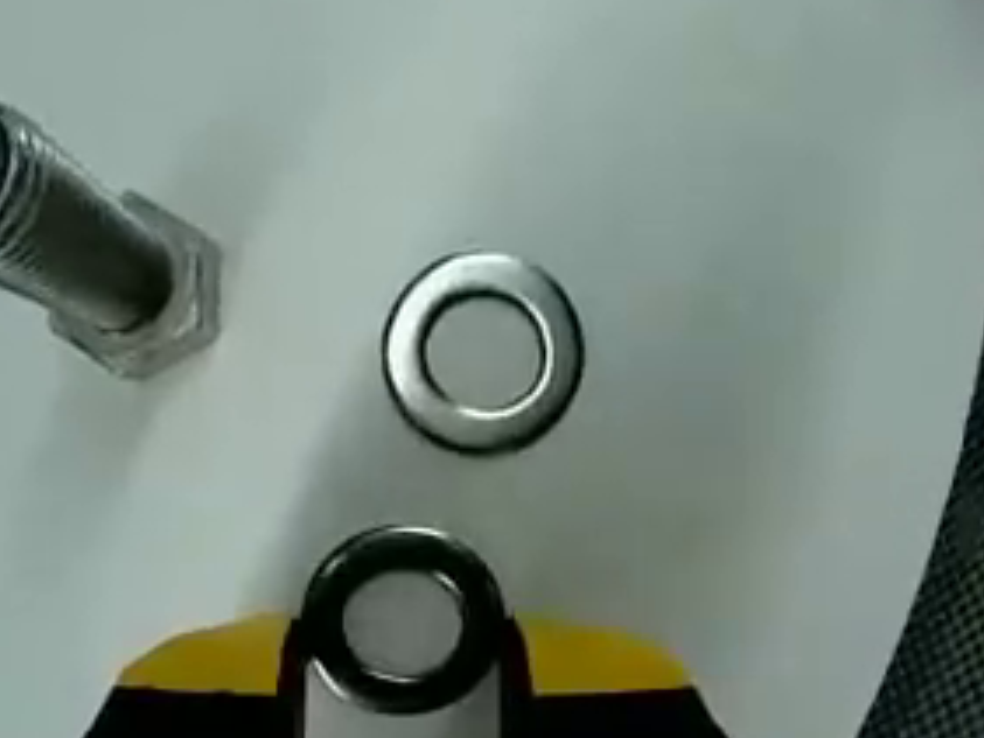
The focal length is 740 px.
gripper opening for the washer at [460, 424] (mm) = 37
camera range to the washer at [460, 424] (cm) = 13.0
